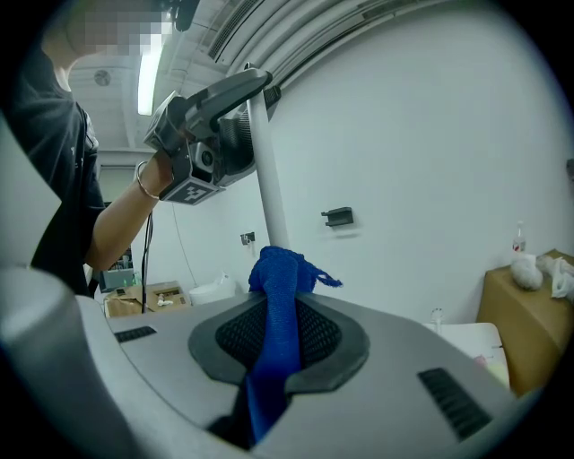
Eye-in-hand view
1. farther from camera: the spot at pixel column 313, row 254 or the spot at pixel column 371, row 150? Answer in JSON.
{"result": "spot at pixel column 313, row 254"}
2. farther from camera: the spot at pixel column 233, row 270 or the spot at pixel column 183, row 137? Answer in JSON.
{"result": "spot at pixel column 233, row 270"}
3. the depth at the spot at pixel column 319, row 228? Answer in millimetres. Roughly is fine. Answer in JSON.
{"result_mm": 977}
4. Has the spot at pixel column 308, row 129 got more than 1800 mm of space between it and the camera? Answer in JSON.
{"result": false}
5. the depth at the spot at pixel column 290, row 105? Answer in millimetres. Roughly is fine. Answer in JSON.
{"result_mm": 1114}
6. What's the distance between the spot at pixel column 308, row 129 and the spot at pixel column 290, row 105? Answer in millimetres. Roughly is fine. Answer in JSON.
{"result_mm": 463}
